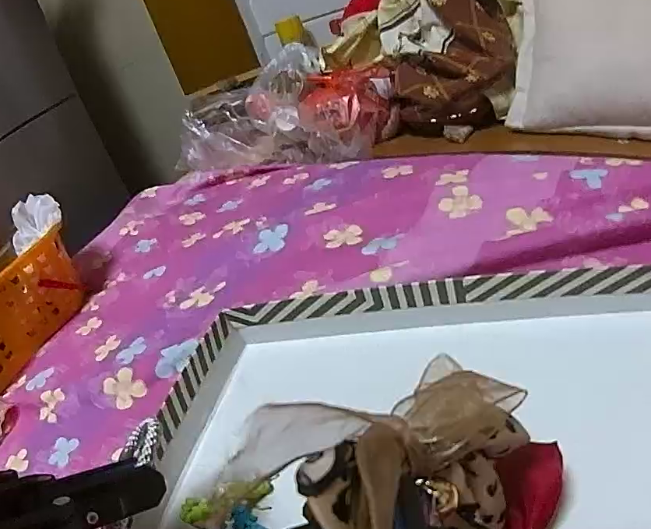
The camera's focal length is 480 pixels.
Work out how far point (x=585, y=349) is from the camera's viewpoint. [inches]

About 9.8 in.

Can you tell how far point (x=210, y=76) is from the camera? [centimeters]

About 130.5 cm.

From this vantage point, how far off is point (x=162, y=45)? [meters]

About 1.382 m.

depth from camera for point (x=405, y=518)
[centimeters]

About 8.8 cm.

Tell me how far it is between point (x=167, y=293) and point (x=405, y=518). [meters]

About 0.476 m.

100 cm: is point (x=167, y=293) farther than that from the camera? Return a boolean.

False

